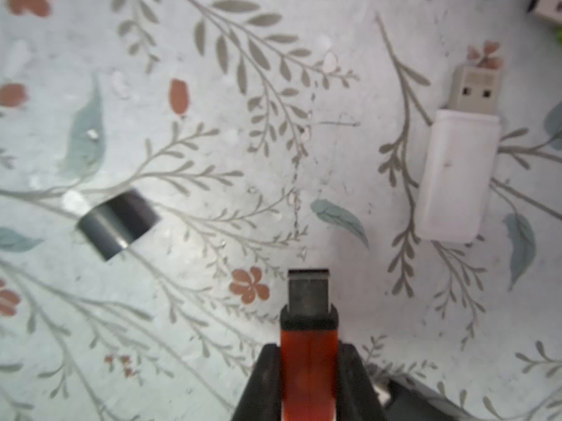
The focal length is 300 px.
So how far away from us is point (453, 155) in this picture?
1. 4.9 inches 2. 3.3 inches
2.
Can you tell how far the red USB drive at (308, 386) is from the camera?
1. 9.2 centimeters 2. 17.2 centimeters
1.
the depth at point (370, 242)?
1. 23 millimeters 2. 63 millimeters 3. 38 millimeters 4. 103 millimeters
4.
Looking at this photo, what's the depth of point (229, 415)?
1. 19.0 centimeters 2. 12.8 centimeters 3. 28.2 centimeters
2.
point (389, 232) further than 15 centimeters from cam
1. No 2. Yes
1.
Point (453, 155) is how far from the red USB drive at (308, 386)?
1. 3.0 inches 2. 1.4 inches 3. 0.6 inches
1.
